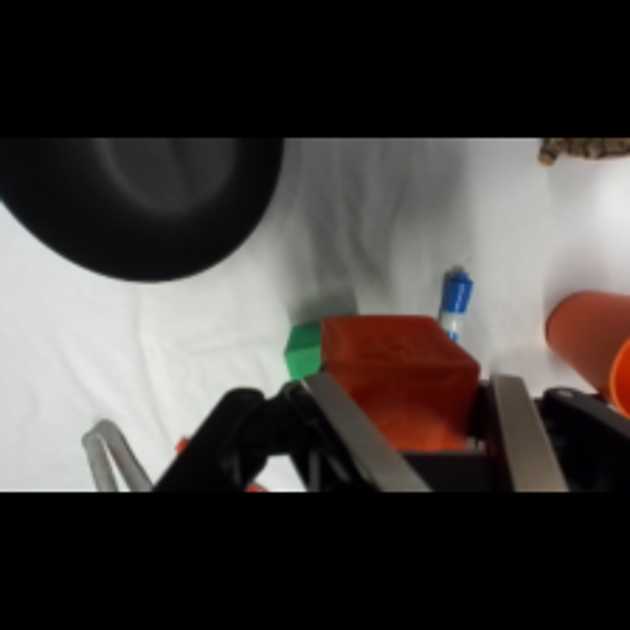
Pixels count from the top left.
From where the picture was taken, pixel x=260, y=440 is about 103 millimeters away.
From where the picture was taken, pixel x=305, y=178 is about 245 millimeters away.
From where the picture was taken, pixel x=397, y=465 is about 74 millimeters away.
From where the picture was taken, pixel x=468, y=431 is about 119 millimeters away.
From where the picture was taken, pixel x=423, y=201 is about 247 millimeters away.
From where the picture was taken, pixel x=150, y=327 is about 285 millimeters away.
